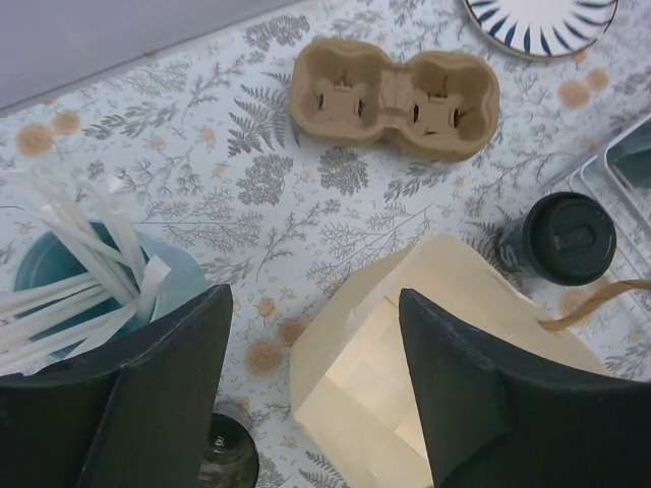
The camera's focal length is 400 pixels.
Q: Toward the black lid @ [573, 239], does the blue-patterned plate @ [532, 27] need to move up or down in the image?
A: Down.
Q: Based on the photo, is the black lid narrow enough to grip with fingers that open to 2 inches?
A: No.
